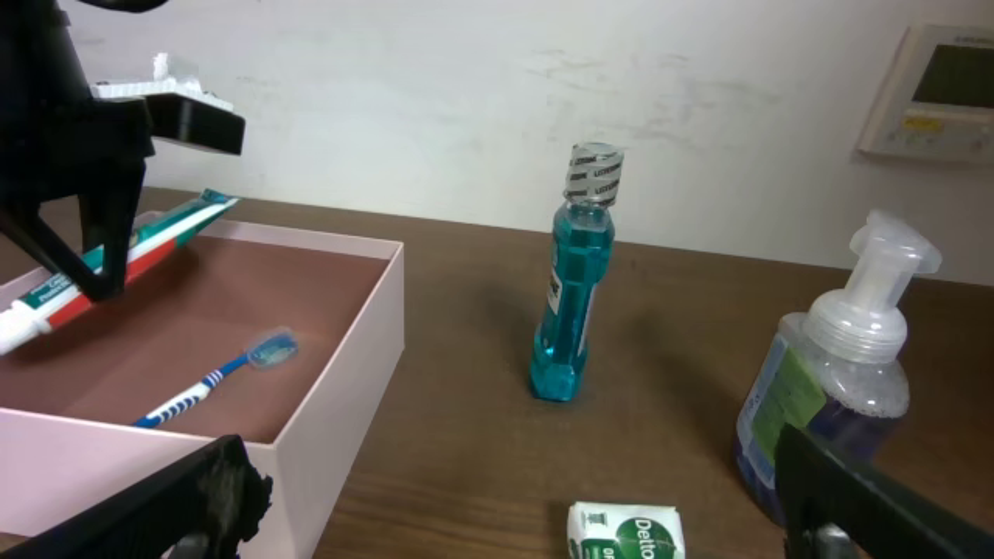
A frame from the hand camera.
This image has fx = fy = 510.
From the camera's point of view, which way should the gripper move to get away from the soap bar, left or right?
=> Left
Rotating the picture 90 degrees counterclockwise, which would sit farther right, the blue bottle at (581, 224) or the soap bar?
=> The soap bar
